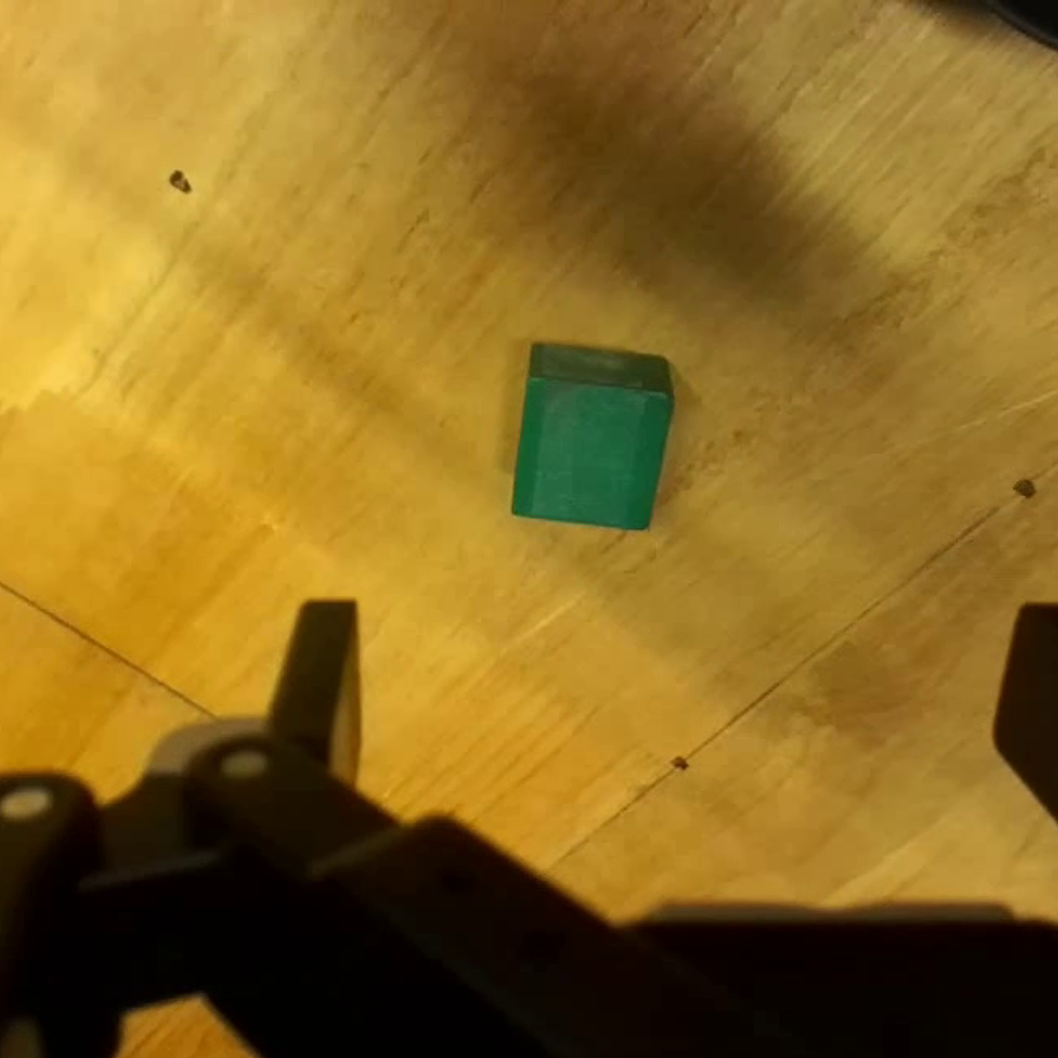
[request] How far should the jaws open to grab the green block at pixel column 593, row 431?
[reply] About 3.7 cm.
